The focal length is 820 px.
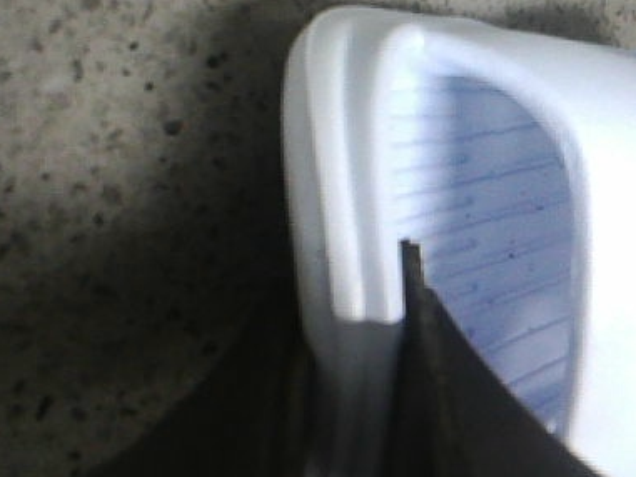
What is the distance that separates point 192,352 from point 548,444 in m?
0.061

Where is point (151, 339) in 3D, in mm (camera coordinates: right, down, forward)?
(-24, 14, 121)

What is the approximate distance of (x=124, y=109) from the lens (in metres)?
0.115

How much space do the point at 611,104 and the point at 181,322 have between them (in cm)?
8.0

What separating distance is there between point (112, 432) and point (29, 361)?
0.017 meters

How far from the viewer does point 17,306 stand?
107 millimetres

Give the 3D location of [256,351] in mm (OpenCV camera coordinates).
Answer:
(-7, 13, 100)

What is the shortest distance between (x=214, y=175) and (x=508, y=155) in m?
0.064

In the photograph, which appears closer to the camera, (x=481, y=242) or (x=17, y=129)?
(x=17, y=129)

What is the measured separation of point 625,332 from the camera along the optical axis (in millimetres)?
138

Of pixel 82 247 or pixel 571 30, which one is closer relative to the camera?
pixel 82 247

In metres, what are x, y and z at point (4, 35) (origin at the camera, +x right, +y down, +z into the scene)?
(-0.039, -0.025, 0.102)

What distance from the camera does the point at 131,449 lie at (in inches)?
3.01

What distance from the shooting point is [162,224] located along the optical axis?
12.1cm

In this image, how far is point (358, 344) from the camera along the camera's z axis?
0.361 ft

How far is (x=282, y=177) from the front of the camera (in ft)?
0.446

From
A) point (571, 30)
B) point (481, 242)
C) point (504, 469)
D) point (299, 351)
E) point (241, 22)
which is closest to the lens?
point (504, 469)

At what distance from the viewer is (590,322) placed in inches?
5.32

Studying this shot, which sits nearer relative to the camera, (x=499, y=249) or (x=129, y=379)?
(x=129, y=379)

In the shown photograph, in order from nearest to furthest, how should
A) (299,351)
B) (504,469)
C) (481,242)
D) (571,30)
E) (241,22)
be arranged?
1. (504,469)
2. (299,351)
3. (241,22)
4. (481,242)
5. (571,30)

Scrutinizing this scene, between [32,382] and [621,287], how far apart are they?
3.58 inches

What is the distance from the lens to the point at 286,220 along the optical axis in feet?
0.450

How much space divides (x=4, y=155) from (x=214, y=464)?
52 mm
